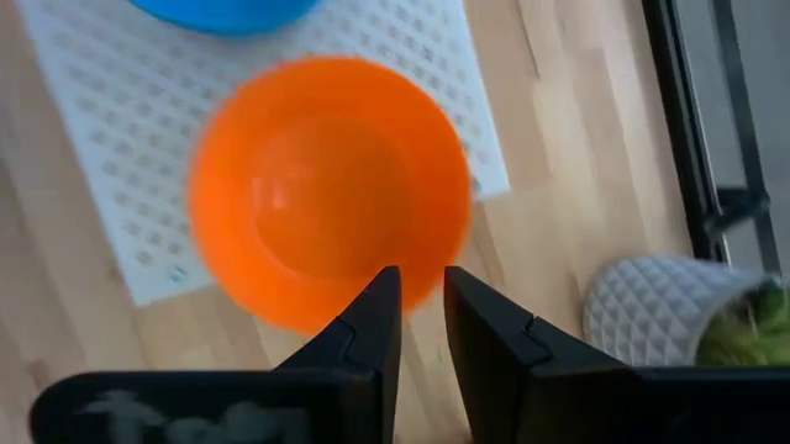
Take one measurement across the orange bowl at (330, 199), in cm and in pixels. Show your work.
Actual size ≈ 11.6 cm
Edges: (193, 223), (465, 160)
Size in pixels = √((465 - 193)² + (223 - 160)²) = 279 px
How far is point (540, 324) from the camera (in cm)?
7.3
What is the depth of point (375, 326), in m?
0.072
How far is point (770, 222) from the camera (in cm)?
41.1
